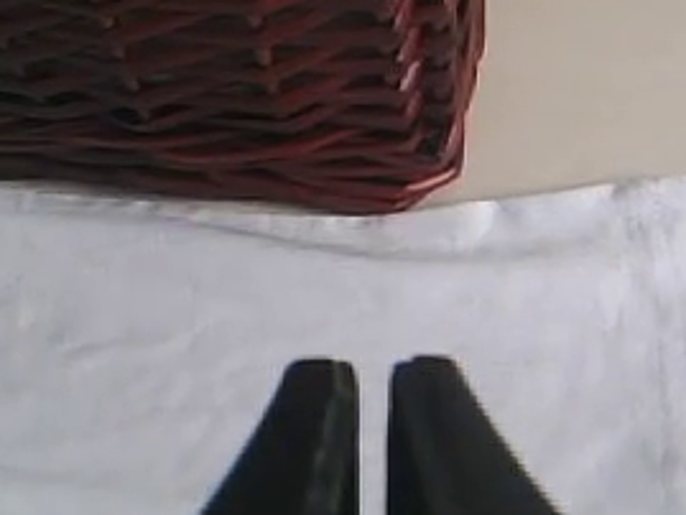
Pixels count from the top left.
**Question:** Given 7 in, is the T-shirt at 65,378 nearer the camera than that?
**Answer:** no

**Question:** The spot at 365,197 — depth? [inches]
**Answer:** 16.5

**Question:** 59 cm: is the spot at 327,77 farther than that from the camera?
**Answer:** no

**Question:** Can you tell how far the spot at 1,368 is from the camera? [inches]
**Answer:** 16.2

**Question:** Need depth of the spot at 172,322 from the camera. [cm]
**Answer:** 41.3

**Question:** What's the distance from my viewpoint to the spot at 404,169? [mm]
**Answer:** 405

